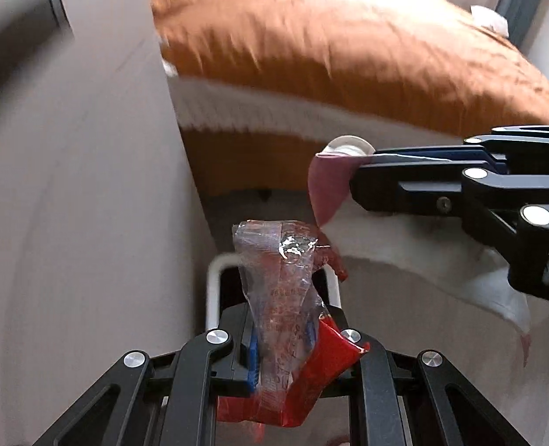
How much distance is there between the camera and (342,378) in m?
0.066

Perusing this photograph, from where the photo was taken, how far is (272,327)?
0.269 feet

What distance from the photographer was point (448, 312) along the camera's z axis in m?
0.707

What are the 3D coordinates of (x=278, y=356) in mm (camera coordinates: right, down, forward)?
(1, 42, 78)

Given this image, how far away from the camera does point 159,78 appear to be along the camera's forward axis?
0.227 meters

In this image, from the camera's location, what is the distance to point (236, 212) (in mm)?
817

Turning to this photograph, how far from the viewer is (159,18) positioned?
1.223 ft

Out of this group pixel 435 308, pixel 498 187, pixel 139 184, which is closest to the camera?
pixel 498 187

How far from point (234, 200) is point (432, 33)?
2.675 ft

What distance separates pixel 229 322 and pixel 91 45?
0.554ft

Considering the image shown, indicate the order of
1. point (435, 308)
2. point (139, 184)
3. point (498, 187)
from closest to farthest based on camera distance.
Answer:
point (498, 187) → point (139, 184) → point (435, 308)

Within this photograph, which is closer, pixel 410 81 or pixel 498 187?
pixel 498 187

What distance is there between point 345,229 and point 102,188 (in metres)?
0.152

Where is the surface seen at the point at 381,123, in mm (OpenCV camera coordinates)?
(198, -186, 450)

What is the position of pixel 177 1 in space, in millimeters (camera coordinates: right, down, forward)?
(-217, -488, 419)

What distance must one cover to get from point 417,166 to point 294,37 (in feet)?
1.457

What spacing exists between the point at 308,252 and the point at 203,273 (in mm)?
436

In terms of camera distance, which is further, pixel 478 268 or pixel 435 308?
pixel 435 308

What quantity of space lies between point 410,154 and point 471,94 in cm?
54.0

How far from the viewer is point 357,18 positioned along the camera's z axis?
0.507m

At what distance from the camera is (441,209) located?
0.074 m

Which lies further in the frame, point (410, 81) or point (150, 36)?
point (410, 81)

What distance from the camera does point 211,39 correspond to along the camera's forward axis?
382 mm
